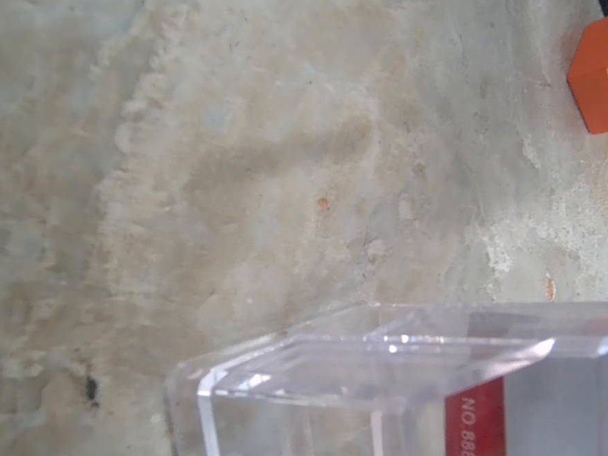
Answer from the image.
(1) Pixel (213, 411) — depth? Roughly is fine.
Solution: About 9 centimetres
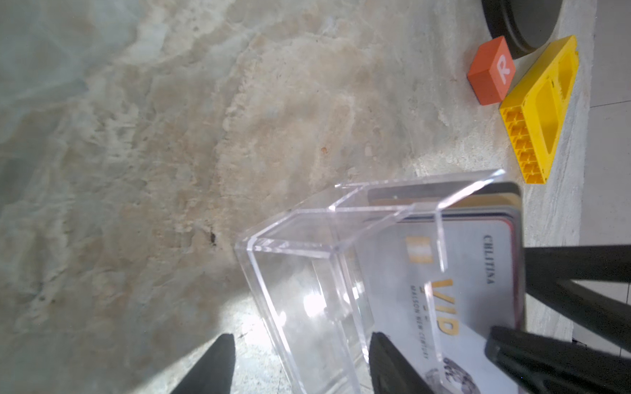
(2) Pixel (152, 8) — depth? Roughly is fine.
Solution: About 8 centimetres
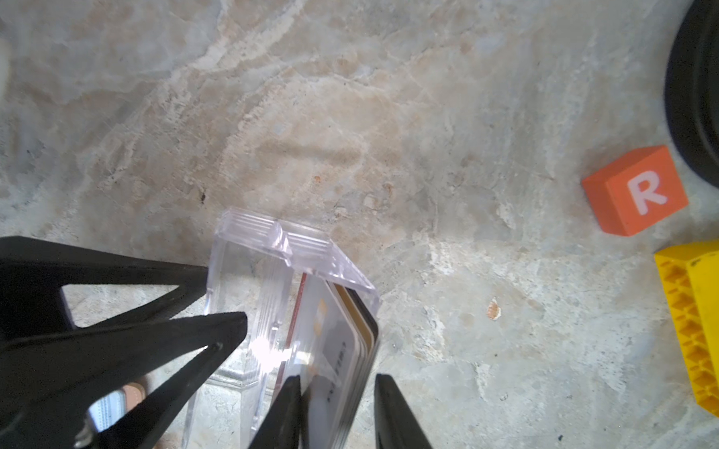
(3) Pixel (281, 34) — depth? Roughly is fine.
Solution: About 14 centimetres
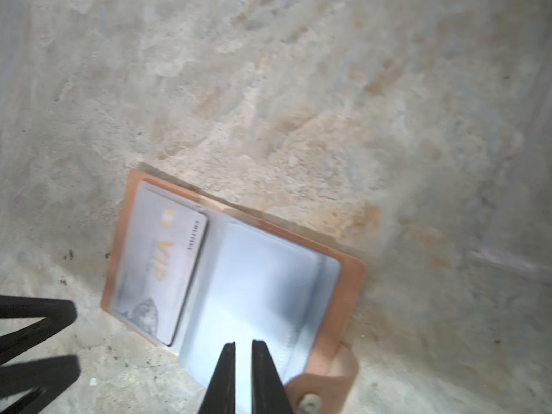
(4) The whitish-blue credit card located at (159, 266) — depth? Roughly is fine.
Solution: About 15 centimetres
